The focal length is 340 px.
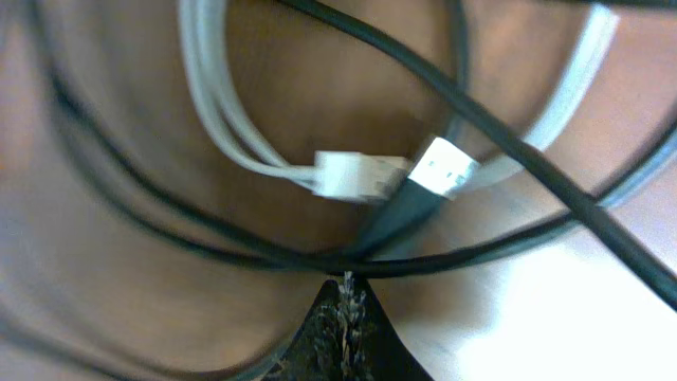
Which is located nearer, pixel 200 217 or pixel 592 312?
pixel 592 312

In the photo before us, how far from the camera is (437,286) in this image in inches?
4.25

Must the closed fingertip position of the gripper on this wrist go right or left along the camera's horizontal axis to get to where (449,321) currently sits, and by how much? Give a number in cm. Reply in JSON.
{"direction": "right", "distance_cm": 3.6}

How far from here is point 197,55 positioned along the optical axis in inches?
4.64

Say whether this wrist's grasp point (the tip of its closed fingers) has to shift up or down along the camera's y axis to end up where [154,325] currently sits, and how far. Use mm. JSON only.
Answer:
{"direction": "down", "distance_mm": 20}

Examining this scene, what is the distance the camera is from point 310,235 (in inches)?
4.60

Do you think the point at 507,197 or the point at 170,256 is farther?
the point at 170,256

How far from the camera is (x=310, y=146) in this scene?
0.374 feet

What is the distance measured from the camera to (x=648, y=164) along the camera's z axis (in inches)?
3.58

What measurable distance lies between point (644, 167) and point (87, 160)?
0.626 feet

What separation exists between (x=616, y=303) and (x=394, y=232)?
2.56 inches

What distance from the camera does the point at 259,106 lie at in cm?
11.7

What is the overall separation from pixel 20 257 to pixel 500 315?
199 mm

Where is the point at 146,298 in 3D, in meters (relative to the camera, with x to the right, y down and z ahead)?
(-0.076, 0.044, 0.138)

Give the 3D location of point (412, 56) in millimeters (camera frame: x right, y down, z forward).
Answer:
(23, -40, 102)

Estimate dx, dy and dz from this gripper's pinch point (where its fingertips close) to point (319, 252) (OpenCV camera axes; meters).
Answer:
(-0.005, -0.013, 0.021)

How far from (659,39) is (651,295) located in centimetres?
6.8

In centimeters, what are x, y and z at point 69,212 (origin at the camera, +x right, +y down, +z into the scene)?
(-11.3, 1.0, 14.4)

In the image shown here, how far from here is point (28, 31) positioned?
141 mm

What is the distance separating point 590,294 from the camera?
0.097 m

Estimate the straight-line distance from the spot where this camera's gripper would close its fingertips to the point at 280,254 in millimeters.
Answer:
33

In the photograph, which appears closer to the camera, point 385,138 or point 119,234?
point 385,138

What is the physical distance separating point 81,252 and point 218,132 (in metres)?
0.085

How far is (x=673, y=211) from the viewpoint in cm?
9.1

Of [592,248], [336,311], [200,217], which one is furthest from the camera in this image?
[200,217]

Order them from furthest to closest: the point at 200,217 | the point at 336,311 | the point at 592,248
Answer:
1. the point at 200,217
2. the point at 592,248
3. the point at 336,311
